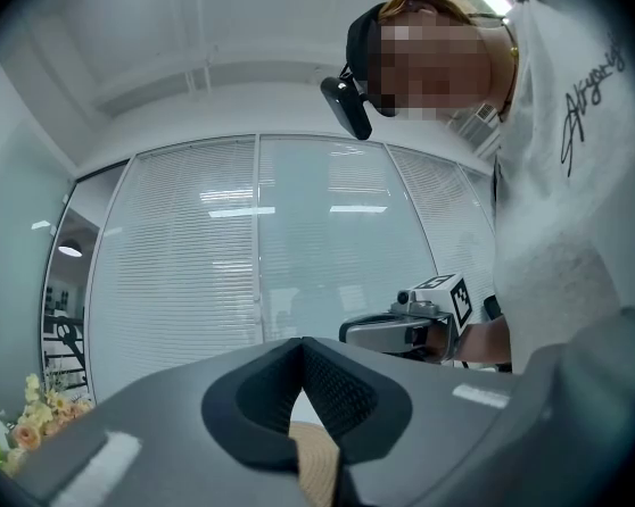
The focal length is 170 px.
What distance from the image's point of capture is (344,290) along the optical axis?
848 mm

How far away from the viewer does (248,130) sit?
1.121m

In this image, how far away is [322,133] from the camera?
124.8 cm

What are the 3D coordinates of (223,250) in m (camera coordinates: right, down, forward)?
(-0.474, -0.015, 0.794)

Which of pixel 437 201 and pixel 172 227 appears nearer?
pixel 172 227

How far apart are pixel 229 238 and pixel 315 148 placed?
0.923 m

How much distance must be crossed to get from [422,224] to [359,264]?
63.4 cm

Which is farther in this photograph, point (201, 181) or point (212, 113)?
point (212, 113)

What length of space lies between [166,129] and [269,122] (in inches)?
37.50

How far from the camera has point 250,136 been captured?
3.601 feet

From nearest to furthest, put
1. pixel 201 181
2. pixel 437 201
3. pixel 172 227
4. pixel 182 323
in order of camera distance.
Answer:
pixel 182 323
pixel 172 227
pixel 201 181
pixel 437 201

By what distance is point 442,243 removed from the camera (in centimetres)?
111.7

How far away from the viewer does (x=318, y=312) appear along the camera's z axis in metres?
0.785

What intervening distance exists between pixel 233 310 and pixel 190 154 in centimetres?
118.7

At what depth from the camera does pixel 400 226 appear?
1074mm

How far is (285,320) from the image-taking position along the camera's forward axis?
741 mm

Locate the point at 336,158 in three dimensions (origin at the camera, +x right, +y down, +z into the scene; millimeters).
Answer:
(146, -708, 1180)
